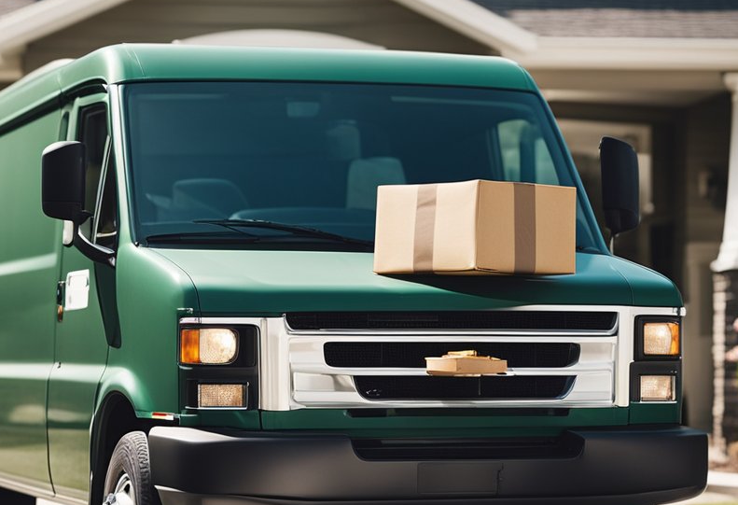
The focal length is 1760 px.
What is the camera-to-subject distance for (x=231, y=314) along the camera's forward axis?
673cm

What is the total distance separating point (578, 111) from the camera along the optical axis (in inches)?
743

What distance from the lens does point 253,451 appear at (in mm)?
6634

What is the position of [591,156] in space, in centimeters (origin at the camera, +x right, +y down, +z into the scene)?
(244, -105, 1944)

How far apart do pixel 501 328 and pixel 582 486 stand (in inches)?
27.8

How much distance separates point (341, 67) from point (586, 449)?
223 cm

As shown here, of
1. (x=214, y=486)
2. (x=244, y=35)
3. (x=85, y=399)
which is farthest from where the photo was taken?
(x=244, y=35)

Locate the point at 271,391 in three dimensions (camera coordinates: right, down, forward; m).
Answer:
(-0.38, 0.53, 6.74)

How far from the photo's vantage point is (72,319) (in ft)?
26.7

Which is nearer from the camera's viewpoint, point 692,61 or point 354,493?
point 354,493

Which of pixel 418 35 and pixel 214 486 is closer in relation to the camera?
pixel 214 486

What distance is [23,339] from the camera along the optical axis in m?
8.95

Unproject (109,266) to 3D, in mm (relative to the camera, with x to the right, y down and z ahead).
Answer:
(-1119, 60, 7555)

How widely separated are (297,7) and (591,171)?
4.40m

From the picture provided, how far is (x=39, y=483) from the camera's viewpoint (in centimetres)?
864

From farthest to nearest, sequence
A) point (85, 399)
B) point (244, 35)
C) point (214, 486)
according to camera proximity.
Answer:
point (244, 35) → point (85, 399) → point (214, 486)

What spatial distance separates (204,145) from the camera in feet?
25.6

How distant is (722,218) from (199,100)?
11747 millimetres

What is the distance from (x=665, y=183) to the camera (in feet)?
63.6

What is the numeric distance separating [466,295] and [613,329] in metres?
0.68

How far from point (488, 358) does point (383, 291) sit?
0.49 metres

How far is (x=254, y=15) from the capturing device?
663 inches
